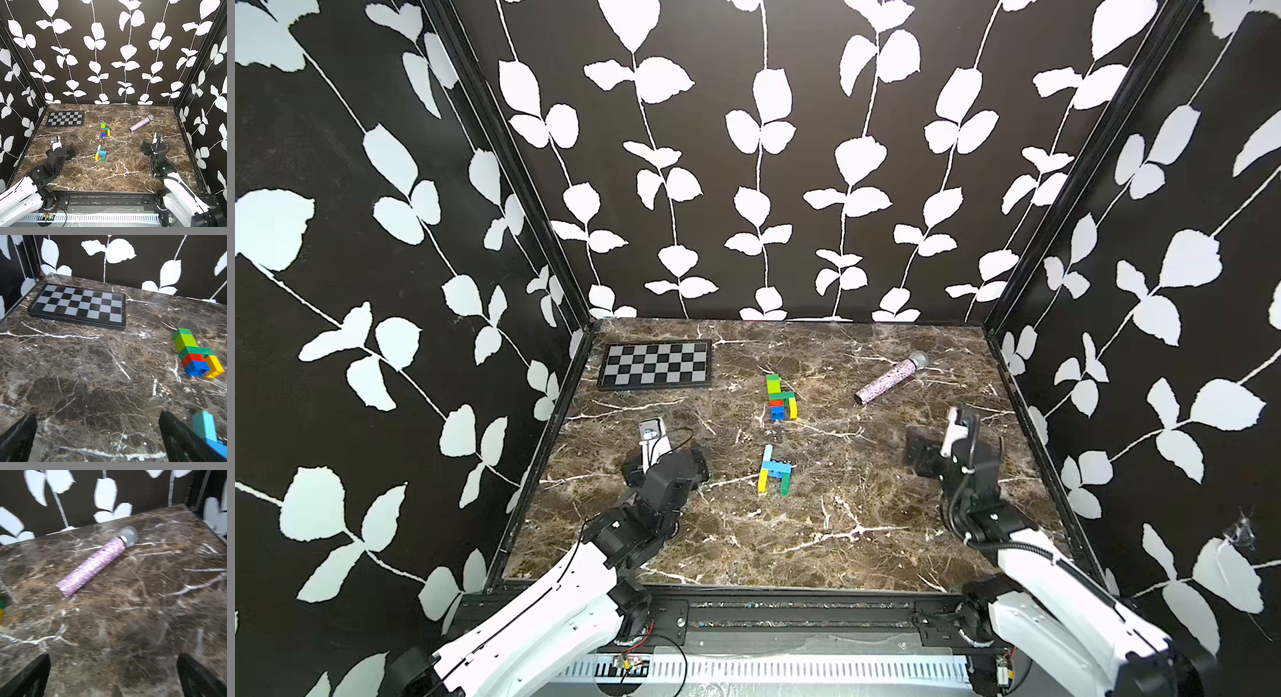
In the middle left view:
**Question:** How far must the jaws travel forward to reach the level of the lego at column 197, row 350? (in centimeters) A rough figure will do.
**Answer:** 20 cm.

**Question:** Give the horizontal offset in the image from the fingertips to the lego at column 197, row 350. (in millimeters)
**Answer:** Right by 239 mm.

